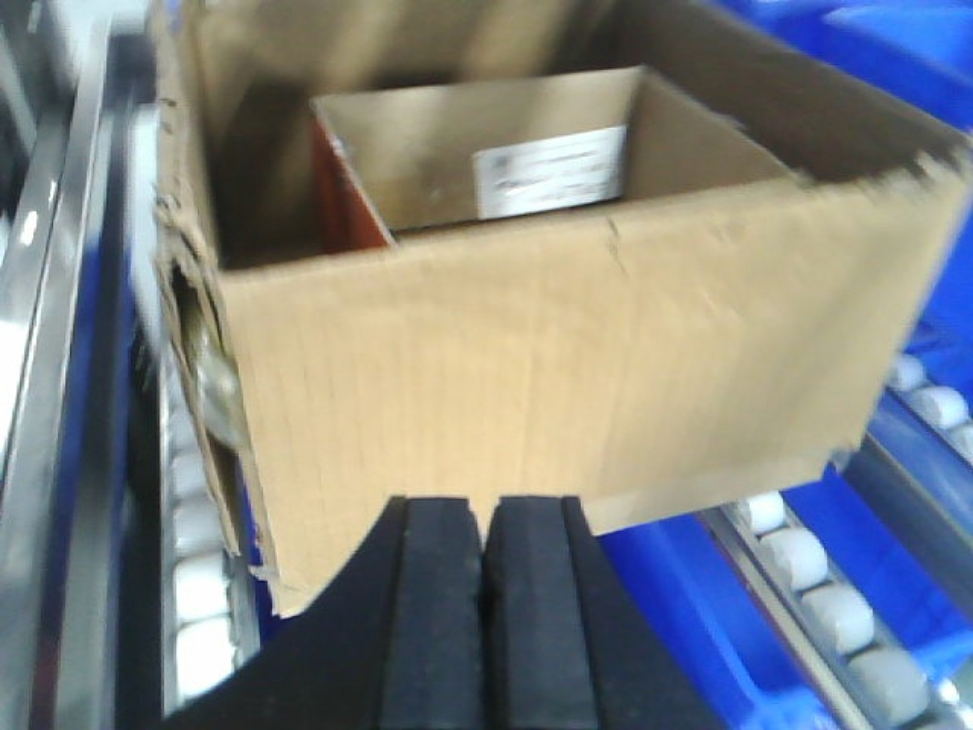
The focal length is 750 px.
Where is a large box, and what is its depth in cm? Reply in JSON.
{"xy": [578, 365], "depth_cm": 29.7}
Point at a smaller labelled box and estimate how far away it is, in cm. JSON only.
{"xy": [502, 152], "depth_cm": 46.8}
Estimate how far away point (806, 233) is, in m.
0.272
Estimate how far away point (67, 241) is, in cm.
51.3
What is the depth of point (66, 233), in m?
0.517
